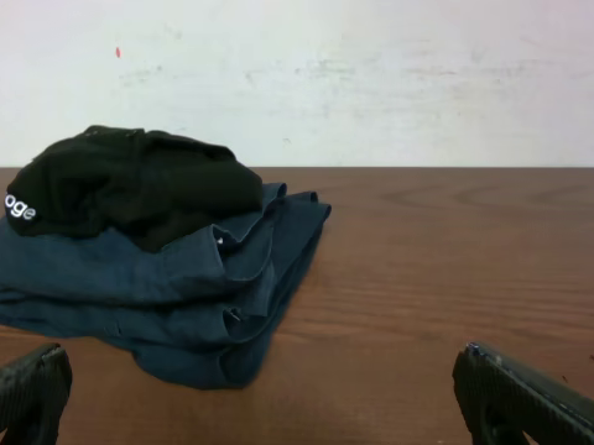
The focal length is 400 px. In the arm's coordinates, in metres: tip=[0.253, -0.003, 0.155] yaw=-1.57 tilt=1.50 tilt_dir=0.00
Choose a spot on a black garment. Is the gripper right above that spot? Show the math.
Black garment: pixel (154, 183)
Spot straight below the gripper: below the picture
Offset right in the picture ≈ -0.088 m
Offset up in the picture ≈ 0.227 m
Picture right, in the arm's axes = (cos(yaw), sin(yaw)) = (cos(-1.57), sin(-1.57)) = (0.001, -1.000)
Picture up, in the arm's axes = (-sin(yaw), cos(yaw)) = (1.000, 0.001)
Move = offset right * picture right + offset up * picture up = -0.088 * (0.001, -1.000) + 0.227 * (1.000, 0.001) = (0.227, 0.088) m
Target = tip + move = (0.253, -0.003) + (0.227, 0.088) = (0.480, 0.085) m
Distance to move = sqrt(0.227^2 + 0.088^2) = 0.243 m
Lined up (within 0.02 m)? 0.243 >= 0.02, so no
